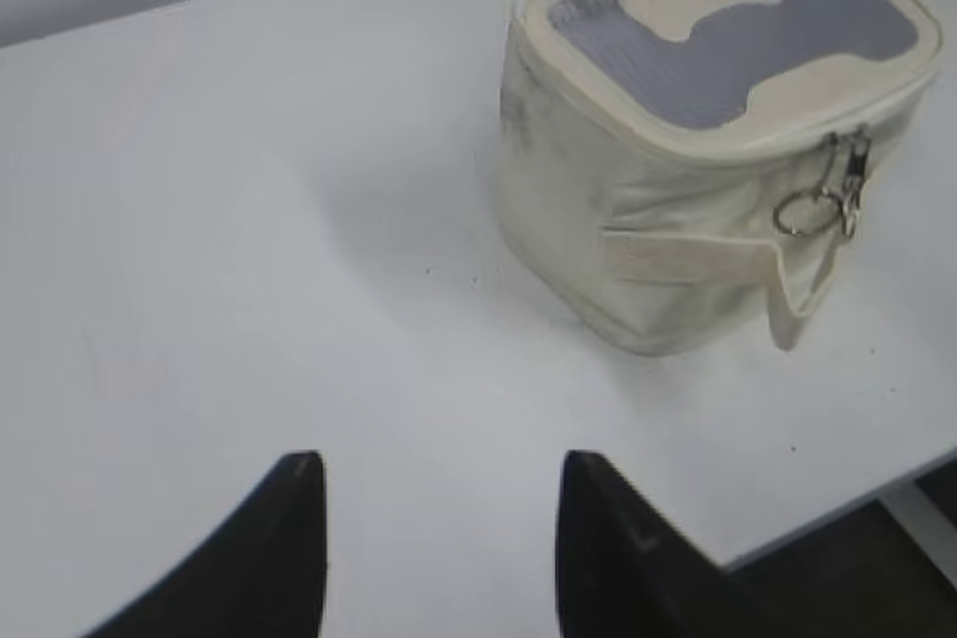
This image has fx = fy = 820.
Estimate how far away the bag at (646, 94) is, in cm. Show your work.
Physical size ≈ 18.6 cm
Endpoints: (509, 24), (863, 204)
Apparent size = √((863 - 509)² + (204 - 24)²) = 397 px
Depth = focal length × physical size / apparent size = 820 × 18.6 / 397 = 38.4 cm
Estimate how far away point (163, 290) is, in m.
0.480
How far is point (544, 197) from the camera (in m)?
0.423
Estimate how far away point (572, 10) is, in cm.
39.9
